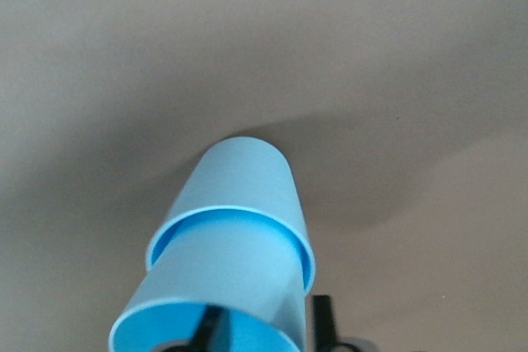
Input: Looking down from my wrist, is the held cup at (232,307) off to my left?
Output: Yep.
